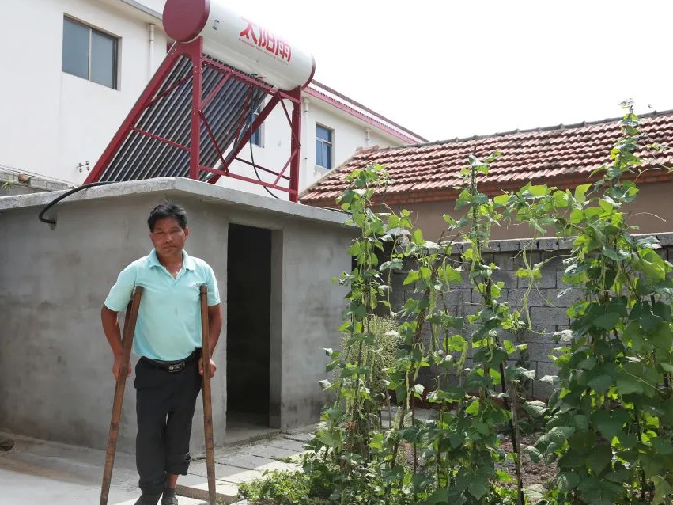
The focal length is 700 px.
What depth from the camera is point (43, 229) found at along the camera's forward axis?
21.4 ft

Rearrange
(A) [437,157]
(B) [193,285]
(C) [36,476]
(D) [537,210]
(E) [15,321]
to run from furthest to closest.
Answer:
(A) [437,157] → (E) [15,321] → (C) [36,476] → (B) [193,285] → (D) [537,210]

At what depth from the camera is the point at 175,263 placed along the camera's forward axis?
423cm

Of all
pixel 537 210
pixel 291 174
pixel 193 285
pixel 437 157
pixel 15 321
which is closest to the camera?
pixel 537 210

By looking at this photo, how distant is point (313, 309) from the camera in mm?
7581

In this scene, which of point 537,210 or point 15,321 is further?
point 15,321

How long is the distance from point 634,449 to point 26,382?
5405 millimetres

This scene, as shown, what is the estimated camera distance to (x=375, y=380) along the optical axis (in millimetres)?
5908

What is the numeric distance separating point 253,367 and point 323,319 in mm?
1654

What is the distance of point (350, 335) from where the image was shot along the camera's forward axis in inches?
178

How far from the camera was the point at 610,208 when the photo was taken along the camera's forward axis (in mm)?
3401

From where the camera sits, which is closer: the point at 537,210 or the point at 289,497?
the point at 537,210

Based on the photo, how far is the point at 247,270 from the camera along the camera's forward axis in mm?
9050

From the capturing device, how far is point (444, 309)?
4.20 metres

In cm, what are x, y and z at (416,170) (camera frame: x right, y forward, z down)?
(133, 1172, -136)

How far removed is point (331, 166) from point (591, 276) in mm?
16860

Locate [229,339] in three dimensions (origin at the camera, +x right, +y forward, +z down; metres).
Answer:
(-1.39, 9.11, 1.14)

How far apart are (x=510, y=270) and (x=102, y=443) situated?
4488 millimetres

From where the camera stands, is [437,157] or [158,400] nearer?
[158,400]

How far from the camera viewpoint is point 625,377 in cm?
323

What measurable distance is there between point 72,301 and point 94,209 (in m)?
0.87

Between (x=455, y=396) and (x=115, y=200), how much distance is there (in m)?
3.61

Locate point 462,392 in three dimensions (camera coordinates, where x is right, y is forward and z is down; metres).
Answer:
(0.68, 3.82, 0.76)
